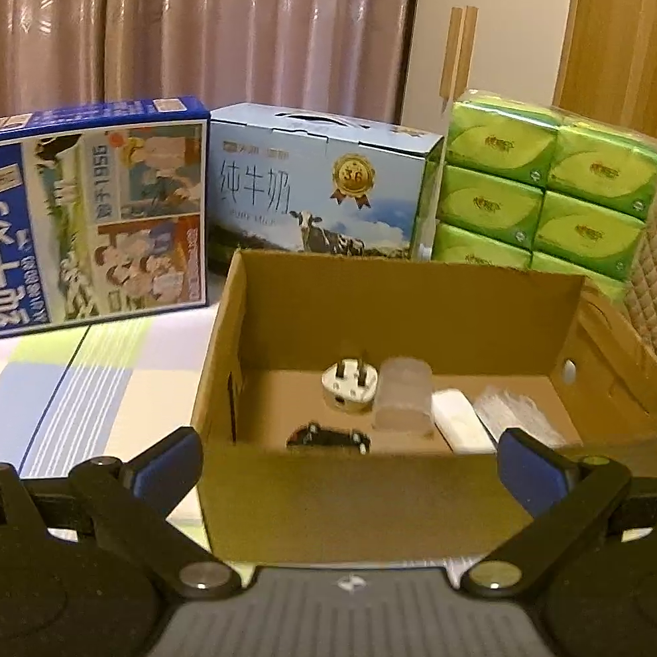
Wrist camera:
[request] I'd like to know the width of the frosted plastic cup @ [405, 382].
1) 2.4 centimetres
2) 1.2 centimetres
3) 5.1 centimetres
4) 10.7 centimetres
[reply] 3
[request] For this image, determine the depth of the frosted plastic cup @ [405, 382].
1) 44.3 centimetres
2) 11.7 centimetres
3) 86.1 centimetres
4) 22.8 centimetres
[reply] 1
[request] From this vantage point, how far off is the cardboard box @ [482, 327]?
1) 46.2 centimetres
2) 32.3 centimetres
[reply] 1
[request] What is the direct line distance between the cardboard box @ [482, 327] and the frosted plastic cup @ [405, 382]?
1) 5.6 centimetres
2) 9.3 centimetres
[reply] 2
